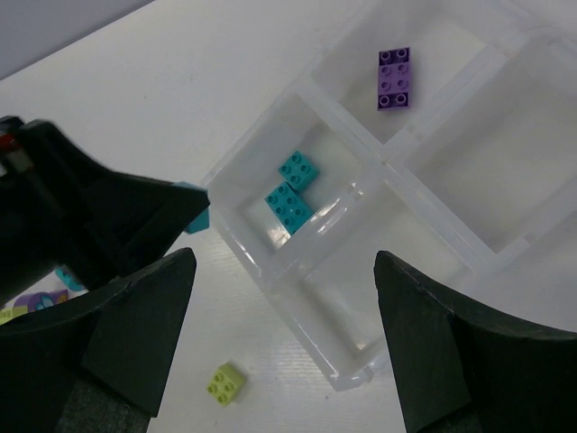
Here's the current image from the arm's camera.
Gripper's leading side when heading for the lime green brick located at (227, 382), camera view: left or right?
Answer: left
Measuring each object's horizontal distance from the right edge of the image, which is farther, the long purple lego located at (395, 60) or the lime green brick located at (227, 382)?
Answer: the lime green brick
Scanning this photo from bottom to top, which of the lime green brick located at (227, 382) or the long purple lego located at (395, 60) do you reach last?
Answer: the long purple lego
